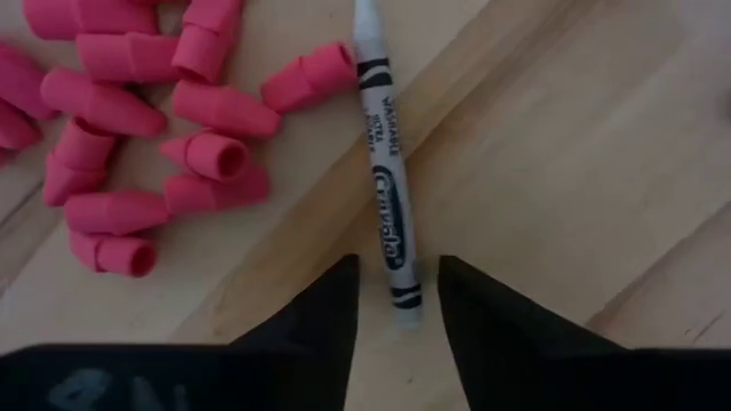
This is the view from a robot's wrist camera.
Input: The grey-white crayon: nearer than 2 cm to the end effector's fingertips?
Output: Nope.
